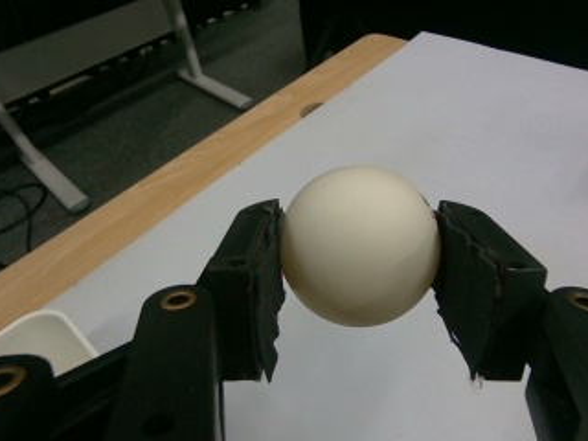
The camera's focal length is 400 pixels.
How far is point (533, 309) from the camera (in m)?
0.073
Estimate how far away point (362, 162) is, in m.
0.430
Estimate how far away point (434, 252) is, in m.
0.095
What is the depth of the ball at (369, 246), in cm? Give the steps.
True span ≈ 3.8 cm
Endpoints: (282, 246), (440, 246)
Apparent span = 440 - 282 = 158 px
Depth = focal length * true span / apparent span = 400 * 3.8 / 158 = 9.6 cm
